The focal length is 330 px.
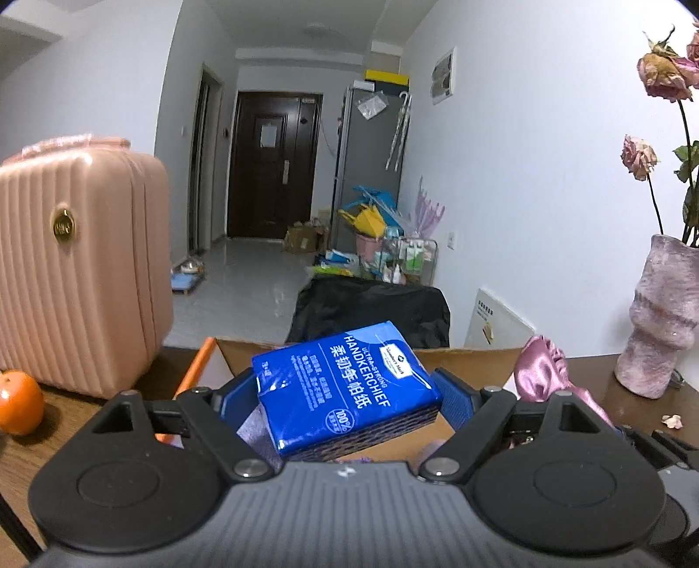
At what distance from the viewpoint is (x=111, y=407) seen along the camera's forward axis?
76 millimetres

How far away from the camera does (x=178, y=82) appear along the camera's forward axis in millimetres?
2067

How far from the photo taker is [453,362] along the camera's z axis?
0.315 m

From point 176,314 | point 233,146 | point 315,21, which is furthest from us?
point 233,146

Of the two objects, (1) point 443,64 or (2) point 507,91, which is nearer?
(2) point 507,91

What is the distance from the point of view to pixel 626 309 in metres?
0.580

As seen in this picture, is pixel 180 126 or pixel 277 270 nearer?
pixel 180 126

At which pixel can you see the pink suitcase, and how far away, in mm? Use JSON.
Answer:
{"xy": [79, 262], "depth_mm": 192}

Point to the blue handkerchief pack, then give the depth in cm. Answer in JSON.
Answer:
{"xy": [345, 385], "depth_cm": 13.1}

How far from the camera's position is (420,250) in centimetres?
175.4

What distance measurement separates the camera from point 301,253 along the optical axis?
399.8 centimetres

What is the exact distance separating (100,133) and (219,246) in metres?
2.286

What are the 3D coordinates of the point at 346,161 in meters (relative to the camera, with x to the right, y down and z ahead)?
(-0.012, -1.115, 2.642)

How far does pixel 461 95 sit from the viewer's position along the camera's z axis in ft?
5.011

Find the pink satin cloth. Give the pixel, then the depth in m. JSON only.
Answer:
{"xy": [542, 372], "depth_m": 0.175}

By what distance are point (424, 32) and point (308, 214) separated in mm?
2952

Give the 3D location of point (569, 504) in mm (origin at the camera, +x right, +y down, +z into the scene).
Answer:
(40, 39, 40)

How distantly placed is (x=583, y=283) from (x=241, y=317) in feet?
6.787

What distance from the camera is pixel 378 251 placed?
233.7cm

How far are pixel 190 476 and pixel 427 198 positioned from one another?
7.194ft

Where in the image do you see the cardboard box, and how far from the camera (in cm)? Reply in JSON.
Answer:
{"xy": [463, 363], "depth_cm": 31.7}
